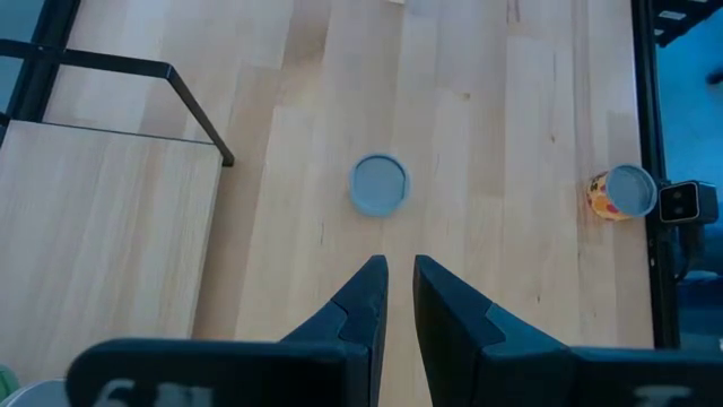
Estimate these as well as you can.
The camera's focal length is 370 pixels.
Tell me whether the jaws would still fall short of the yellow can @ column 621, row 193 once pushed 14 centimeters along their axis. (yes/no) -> Yes.
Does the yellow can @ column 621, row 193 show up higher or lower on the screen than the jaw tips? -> Higher.
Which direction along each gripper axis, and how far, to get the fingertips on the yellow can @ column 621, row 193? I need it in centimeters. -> 29.1 centimeters right; 7.5 centimeters down; 31.0 centimeters forward.
